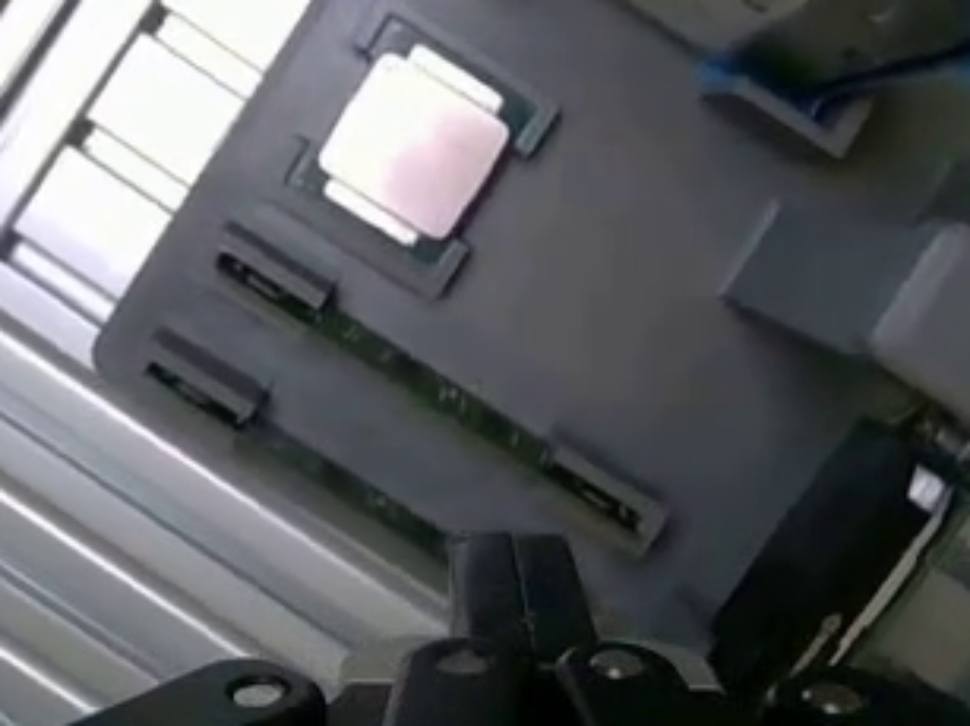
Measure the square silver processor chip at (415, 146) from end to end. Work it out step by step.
Actual span ≈ 4.3 cm
Opposite edges: (348, 103), (481, 188)
Apparent span = √((481 − 348)² + (188 − 103)²) = 158 px
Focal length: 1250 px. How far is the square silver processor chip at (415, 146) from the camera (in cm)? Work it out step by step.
Depth = focal length × actual span / apparent span = 1250 × 4.3 / 158 = 34.0 cm
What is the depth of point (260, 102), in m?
0.354
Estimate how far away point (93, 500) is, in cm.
36.7
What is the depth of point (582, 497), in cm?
34.0
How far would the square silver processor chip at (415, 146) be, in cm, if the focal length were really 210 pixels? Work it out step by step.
Depth = focal length × actual span / apparent span = 210 × 4.3 / 158 = 5.7 cm
